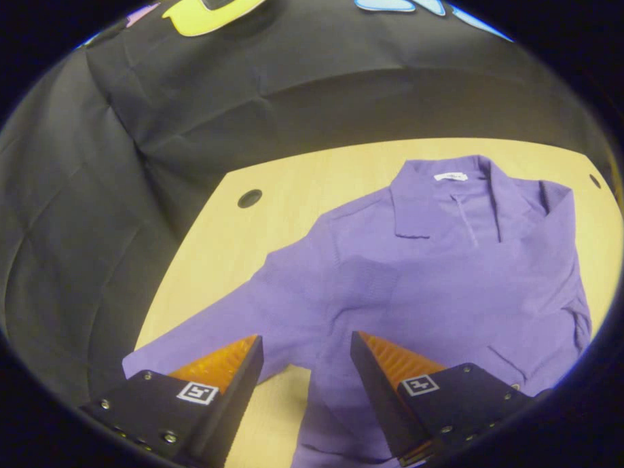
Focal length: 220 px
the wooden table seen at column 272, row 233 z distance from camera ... 35.3 cm
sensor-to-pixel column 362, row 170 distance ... 38.8 cm
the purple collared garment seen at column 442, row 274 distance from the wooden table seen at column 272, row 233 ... 25.4 cm
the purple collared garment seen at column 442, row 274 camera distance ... 19.5 cm
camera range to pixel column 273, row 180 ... 47.9 cm
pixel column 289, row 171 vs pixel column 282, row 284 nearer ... Pixel column 282, row 284
